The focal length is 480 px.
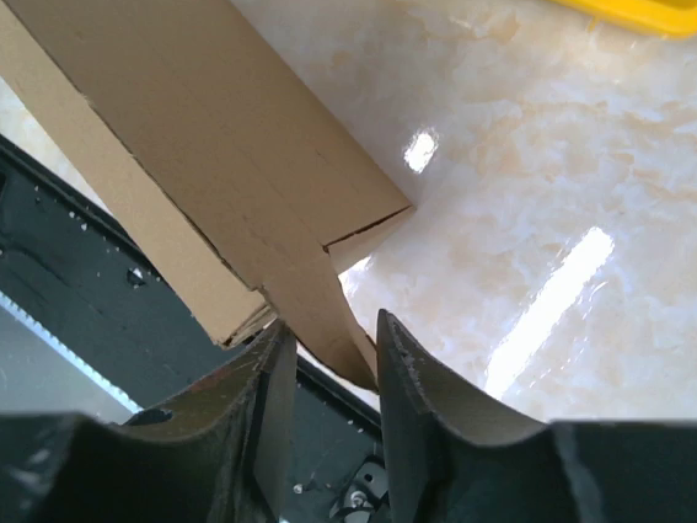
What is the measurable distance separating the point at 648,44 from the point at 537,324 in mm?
188

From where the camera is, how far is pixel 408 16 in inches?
12.74

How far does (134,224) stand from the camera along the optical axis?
0.190 metres

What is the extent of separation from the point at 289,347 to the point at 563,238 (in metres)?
0.263

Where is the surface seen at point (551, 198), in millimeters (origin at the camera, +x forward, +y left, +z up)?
(318, -135, 42)

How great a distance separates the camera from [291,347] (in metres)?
0.115

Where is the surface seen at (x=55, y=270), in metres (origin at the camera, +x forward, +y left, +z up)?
(0.440, 0.269, -0.008)

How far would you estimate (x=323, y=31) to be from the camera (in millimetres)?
341

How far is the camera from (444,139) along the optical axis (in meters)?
0.330

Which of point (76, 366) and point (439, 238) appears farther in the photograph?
point (76, 366)

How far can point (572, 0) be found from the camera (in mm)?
245

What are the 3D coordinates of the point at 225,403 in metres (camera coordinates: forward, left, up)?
(0.080, 0.020, -0.023)

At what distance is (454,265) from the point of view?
0.343 metres

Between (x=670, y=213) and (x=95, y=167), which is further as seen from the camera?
(x=670, y=213)

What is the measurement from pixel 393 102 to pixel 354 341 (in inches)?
8.60

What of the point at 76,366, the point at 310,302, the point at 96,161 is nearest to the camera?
the point at 310,302

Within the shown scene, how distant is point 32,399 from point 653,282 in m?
0.550

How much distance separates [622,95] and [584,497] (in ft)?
1.082

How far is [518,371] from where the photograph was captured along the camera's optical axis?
0.342m

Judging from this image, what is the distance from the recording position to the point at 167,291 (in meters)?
0.413

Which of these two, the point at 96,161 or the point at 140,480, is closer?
the point at 140,480

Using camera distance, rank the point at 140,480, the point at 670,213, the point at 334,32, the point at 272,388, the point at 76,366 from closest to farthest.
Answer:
1. the point at 140,480
2. the point at 272,388
3. the point at 670,213
4. the point at 334,32
5. the point at 76,366

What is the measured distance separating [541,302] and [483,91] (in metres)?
0.148
